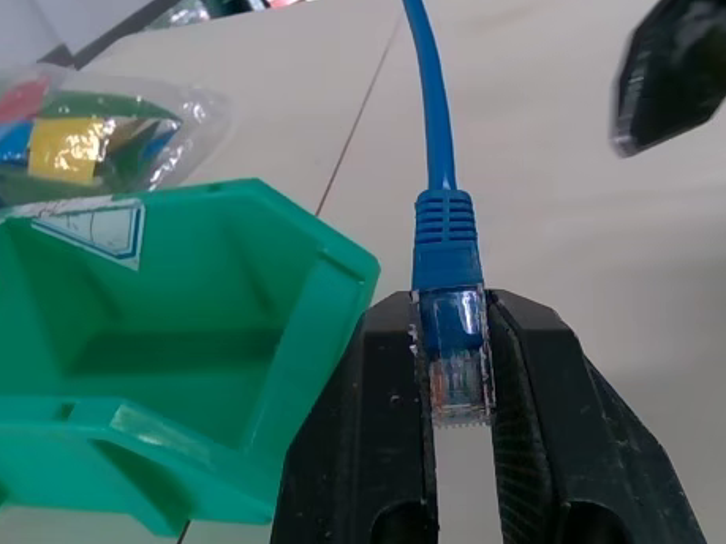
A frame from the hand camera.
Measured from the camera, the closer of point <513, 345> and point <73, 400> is point <513, 345>.
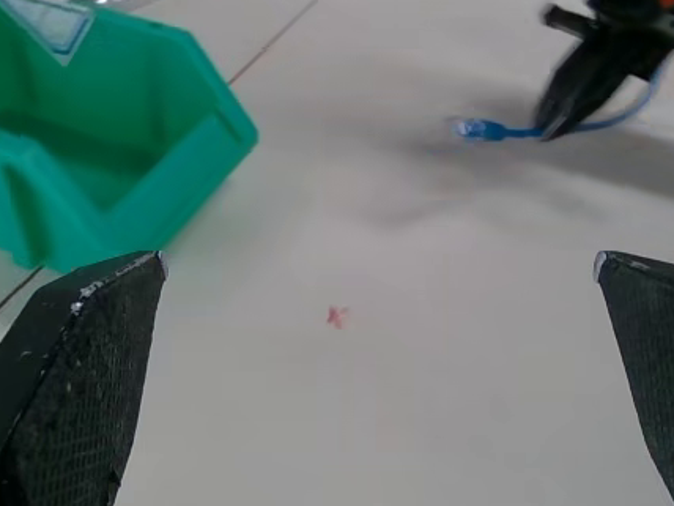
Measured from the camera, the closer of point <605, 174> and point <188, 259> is point <188, 259>.
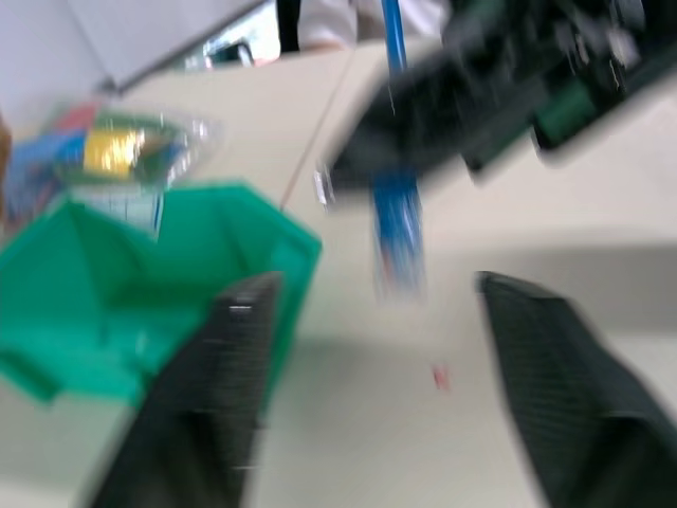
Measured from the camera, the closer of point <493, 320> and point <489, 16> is point <493, 320>.
